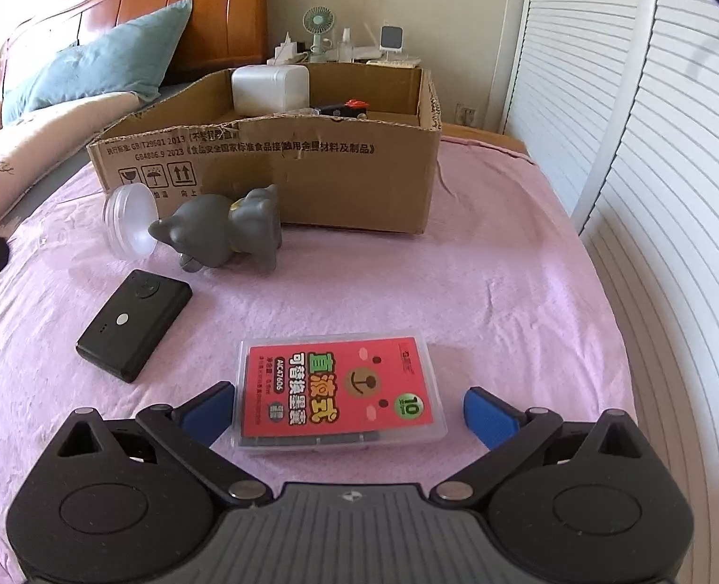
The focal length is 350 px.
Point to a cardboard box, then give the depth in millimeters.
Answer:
(317, 172), 198 millimeters

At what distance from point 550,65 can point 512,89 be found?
0.334 metres

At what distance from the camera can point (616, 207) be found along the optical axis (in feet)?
1.362

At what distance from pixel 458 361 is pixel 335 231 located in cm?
11.8

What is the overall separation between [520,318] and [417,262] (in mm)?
71

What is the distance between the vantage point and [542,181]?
314 mm

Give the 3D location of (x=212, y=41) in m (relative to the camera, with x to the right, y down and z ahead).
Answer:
(-0.474, -0.828, 0.858)

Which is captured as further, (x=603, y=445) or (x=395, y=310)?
(x=395, y=310)

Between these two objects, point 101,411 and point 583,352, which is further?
point 583,352

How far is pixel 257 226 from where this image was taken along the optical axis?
18.2 cm

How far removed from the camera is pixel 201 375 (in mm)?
154

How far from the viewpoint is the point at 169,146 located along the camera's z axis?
0.189 metres

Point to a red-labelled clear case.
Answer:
[340,394]

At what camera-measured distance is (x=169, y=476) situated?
0.054 metres

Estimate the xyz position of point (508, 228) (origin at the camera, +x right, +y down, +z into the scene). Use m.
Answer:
(0.112, -0.049, 0.246)

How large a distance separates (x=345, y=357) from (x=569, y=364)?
0.119 metres

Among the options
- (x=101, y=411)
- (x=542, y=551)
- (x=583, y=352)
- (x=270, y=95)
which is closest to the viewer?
(x=542, y=551)

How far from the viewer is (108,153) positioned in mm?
191

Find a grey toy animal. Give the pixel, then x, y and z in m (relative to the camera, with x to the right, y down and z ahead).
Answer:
(227, 231), at (-0.073, -0.034, 0.183)

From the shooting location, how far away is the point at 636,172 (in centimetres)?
35.8
